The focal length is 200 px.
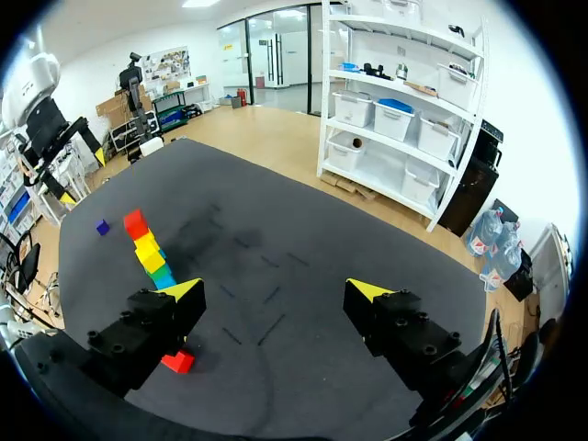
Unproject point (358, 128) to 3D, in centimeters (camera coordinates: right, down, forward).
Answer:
(54.3, -61.3, 120.8)

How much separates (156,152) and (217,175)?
0.41m

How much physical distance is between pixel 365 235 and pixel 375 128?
1.14m

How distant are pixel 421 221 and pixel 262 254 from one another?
4.993 ft

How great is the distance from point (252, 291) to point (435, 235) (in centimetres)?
155.4

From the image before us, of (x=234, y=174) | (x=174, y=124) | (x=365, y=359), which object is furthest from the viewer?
(x=174, y=124)

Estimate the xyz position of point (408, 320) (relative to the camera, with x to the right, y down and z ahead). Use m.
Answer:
(0.049, 0.041, 0.055)

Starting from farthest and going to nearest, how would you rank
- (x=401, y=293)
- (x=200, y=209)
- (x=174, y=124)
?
(x=174, y=124) → (x=200, y=209) → (x=401, y=293)

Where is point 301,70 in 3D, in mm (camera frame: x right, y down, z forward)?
(344, -2530, 2713)

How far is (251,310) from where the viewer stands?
0.840 feet

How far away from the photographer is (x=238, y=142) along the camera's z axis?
2.32 m

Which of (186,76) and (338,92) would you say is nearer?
(338,92)

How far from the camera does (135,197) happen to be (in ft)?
1.50

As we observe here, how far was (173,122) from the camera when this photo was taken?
9.628 ft

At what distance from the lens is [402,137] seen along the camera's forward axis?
1.05 metres

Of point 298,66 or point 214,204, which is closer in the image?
point 214,204

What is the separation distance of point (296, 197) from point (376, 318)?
37.6 cm

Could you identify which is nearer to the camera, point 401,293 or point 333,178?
point 401,293

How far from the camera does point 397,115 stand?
0.98 metres

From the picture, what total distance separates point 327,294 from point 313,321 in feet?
0.16

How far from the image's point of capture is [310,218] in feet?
1.27

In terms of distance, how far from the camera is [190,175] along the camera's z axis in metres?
0.52

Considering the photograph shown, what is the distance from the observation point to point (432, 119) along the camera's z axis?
1096mm
